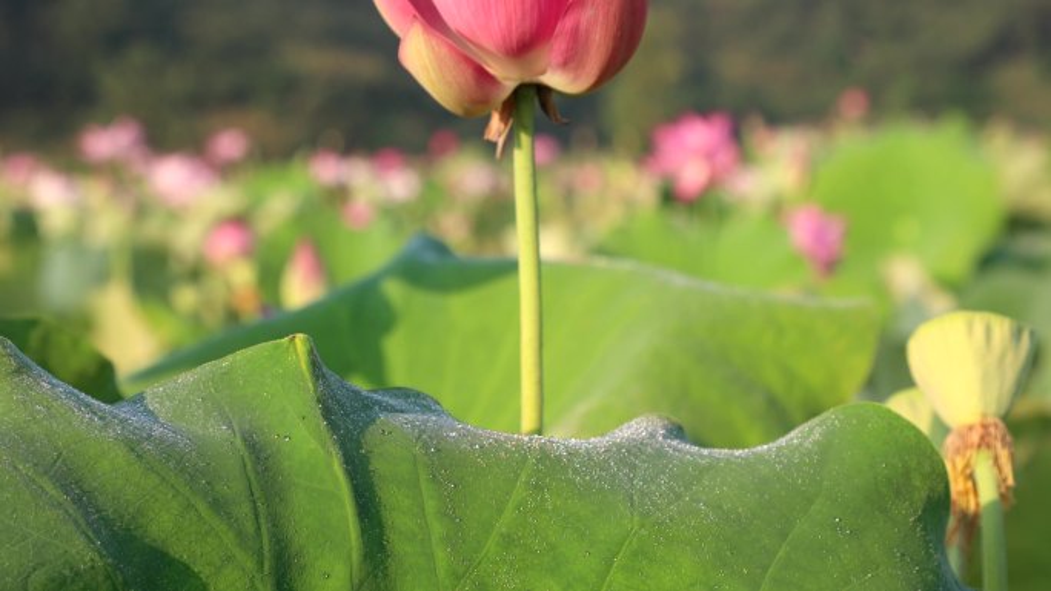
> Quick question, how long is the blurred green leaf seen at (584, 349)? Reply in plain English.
That's around 52.4 centimetres.
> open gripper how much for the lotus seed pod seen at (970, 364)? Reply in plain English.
6.3 centimetres, roughly.
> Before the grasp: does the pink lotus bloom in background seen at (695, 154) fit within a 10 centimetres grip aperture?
no
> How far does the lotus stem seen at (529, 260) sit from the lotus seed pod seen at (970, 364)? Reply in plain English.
About 23.9 centimetres, straight-line.
